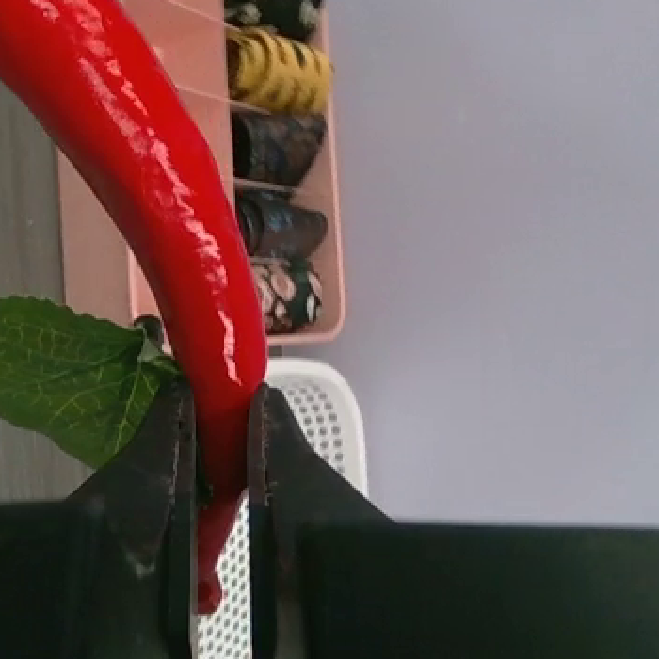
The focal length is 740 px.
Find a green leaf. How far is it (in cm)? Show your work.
Position in the image: (61, 373)
Edges: (27, 427), (87, 317)
Span in the image = √((87 - 27)² + (427 - 317)²) = 125 px
True span ≈ 2.5 cm
Depth = focal length × true span / span in the image = 740 × 2.5 / 125 = 14.8 cm
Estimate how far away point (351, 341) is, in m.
0.638
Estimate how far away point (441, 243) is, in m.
0.575
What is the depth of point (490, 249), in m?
0.548
